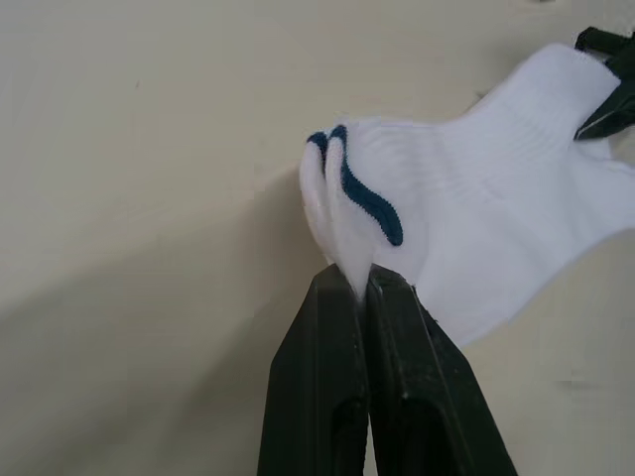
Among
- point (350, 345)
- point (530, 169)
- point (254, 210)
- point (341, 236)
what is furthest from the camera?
point (530, 169)

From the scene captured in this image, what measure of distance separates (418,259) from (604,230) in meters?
0.117

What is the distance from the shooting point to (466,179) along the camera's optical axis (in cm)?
15.1

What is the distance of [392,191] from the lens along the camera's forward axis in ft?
0.405

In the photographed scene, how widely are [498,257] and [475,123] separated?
6.7 cm

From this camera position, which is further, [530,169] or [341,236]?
[530,169]

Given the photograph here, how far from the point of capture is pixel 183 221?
12.0 cm

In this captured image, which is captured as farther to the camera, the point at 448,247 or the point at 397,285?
the point at 448,247

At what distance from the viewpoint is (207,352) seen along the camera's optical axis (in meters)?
0.102

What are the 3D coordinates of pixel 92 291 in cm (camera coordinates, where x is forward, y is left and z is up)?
(10.3, 5.9, -1.5)

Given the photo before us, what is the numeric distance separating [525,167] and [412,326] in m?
0.136

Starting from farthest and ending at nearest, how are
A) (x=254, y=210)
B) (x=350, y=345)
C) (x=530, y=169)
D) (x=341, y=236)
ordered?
(x=530, y=169) > (x=254, y=210) > (x=341, y=236) > (x=350, y=345)

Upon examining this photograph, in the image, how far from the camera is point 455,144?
0.159 meters

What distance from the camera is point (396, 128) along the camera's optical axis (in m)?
0.139

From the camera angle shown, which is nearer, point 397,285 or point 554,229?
point 397,285

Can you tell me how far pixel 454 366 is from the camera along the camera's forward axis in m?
0.063

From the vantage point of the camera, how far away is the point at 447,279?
4.90 inches

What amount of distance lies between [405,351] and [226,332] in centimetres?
5.9

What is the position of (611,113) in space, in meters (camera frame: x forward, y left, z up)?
(0.191, -0.145, 0.060)

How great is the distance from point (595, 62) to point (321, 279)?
200 millimetres

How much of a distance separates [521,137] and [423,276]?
0.337 ft

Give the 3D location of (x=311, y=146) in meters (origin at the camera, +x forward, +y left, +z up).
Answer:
(0.109, 0.002, 0.025)

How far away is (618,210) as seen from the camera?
187mm
